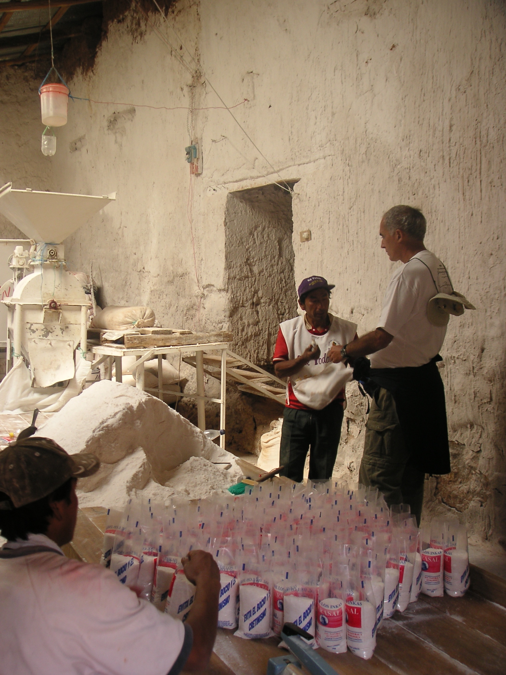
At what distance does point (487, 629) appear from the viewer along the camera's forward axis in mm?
1268

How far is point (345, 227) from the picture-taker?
394 cm

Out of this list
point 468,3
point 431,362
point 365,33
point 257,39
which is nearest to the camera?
point 431,362

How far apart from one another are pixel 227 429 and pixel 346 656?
4575mm

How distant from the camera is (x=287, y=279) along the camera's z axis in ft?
19.3

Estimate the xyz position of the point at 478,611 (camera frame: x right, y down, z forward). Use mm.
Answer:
(594, 721, 1347)

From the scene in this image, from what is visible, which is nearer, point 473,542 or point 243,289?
point 473,542

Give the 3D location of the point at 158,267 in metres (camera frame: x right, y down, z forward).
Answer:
(-1.20, -0.89, 6.49)

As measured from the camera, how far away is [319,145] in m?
4.17

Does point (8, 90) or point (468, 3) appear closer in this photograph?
point (468, 3)

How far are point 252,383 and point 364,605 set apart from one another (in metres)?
3.49

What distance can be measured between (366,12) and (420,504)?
3.37 m

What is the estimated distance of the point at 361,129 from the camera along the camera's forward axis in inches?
149

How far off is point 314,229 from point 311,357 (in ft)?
5.83

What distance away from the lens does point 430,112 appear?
10.9 feet

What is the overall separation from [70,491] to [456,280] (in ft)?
8.78

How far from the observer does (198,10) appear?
545 cm

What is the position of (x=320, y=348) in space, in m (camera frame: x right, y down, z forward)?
(0.37, 0.06, 2.78)

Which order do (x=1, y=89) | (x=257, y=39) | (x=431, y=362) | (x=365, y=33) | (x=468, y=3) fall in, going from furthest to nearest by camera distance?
(x=1, y=89) → (x=257, y=39) → (x=365, y=33) → (x=468, y=3) → (x=431, y=362)

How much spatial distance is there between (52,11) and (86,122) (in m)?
1.51

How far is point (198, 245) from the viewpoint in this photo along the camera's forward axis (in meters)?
5.72

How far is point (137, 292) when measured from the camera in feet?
23.0

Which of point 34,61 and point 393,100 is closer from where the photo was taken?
point 393,100
